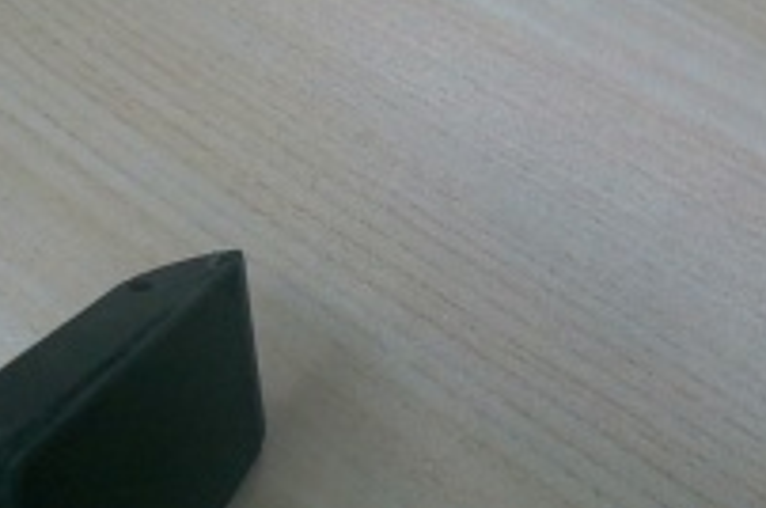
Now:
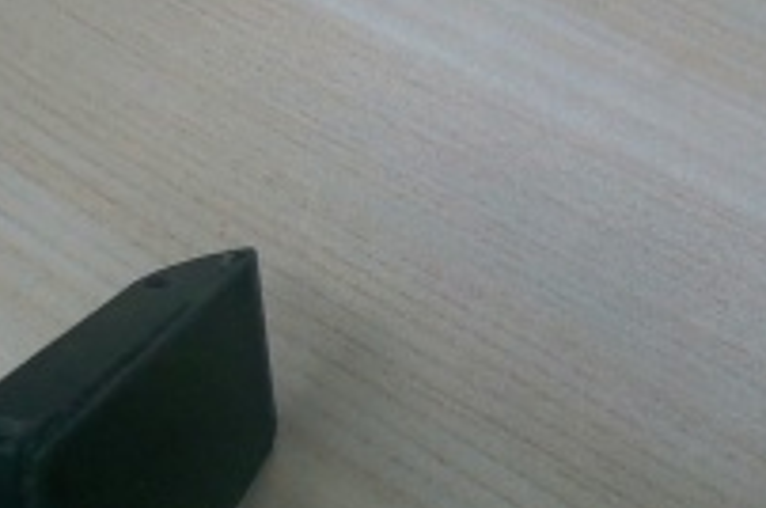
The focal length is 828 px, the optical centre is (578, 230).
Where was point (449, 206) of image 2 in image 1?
[537, 171]
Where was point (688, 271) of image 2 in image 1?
out of view
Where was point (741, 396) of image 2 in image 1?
out of view
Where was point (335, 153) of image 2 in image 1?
[425, 114]
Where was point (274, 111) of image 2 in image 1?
[366, 71]
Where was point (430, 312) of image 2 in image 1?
[517, 273]
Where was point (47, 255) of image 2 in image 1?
[142, 198]
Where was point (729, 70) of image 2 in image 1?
out of view
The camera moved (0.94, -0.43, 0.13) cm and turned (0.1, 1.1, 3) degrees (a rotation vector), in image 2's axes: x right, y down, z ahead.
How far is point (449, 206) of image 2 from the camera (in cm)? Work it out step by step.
Match in image 1: (537, 171)
Lens distortion: small
Corrected for the turn = (537, 171) rotated by (-0.1, -1.1, -3) degrees = (518, 175)
Parallax in x = 518 − 449 = 69 px
Pixels from centre = 518 − 578 = -60 px
Depth = (focal length × move right − pixels from centre × move ahead) / parallax = (828 × 0.94 − (-60) × 0.13) / 69 = (778.32 − (-7.8)) / 69 = 786.12 / 69 = 11.4 cm
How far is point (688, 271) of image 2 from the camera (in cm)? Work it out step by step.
Match in image 1: out of view, so can't triangulate
Depth ≈ 10.8 cm
